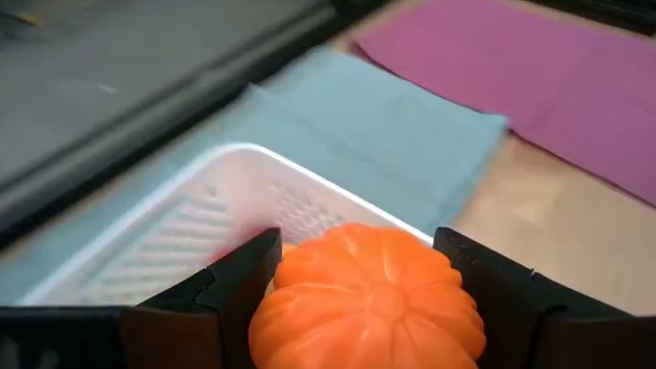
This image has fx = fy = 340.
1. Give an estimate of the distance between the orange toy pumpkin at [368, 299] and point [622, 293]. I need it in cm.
25.0cm
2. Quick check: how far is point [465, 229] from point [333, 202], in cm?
The distance is about 13.0cm.
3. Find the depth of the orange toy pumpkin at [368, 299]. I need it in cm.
Estimated at 6.4cm.
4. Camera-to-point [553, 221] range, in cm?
Approximately 25.5cm.
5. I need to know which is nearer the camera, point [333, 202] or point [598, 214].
Point [333, 202].
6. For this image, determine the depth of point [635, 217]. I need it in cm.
25.5cm from the camera.
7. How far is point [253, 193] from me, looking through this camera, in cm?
Around 20.8cm.
